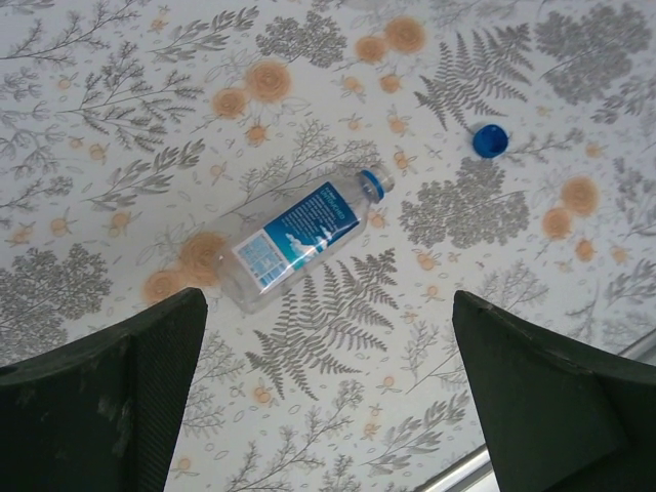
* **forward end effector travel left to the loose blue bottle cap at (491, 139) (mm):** 247
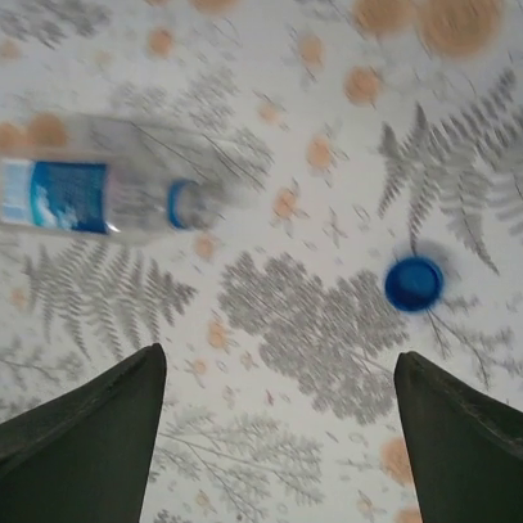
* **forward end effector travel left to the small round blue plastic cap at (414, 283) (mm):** 100
